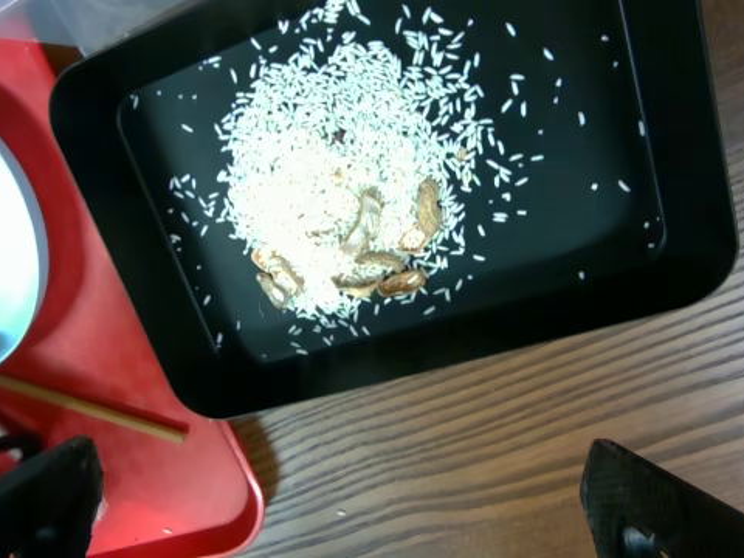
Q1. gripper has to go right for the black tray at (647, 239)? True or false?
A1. True

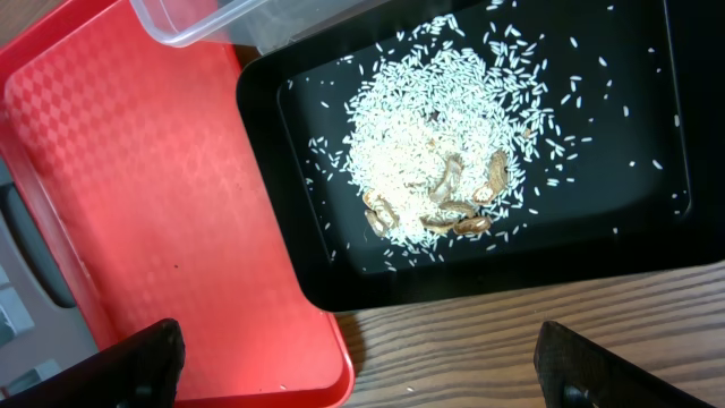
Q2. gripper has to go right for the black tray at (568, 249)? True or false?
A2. True

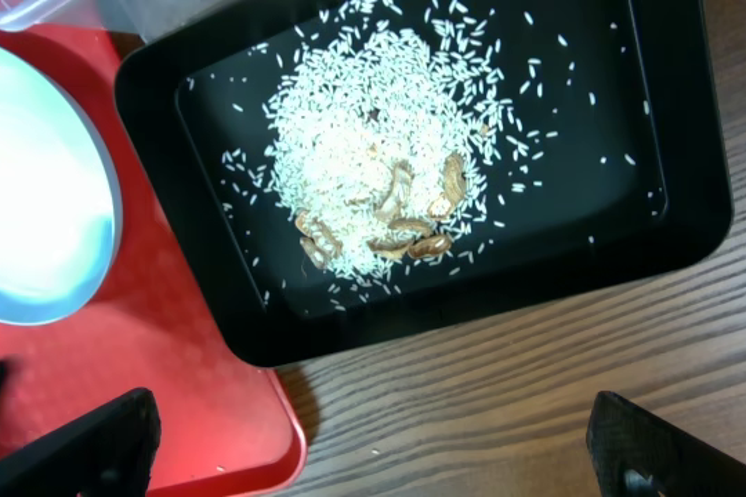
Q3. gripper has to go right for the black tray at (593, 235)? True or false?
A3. True

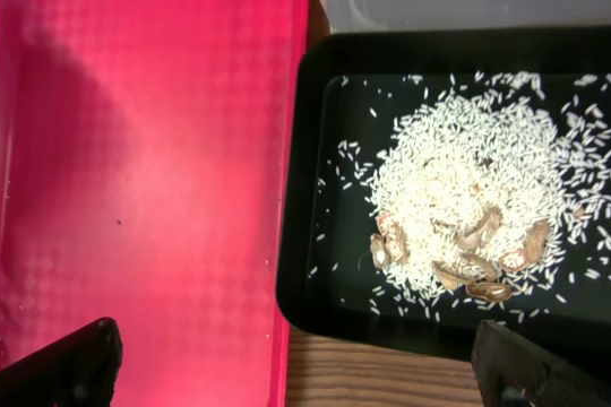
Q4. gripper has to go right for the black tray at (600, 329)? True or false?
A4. True

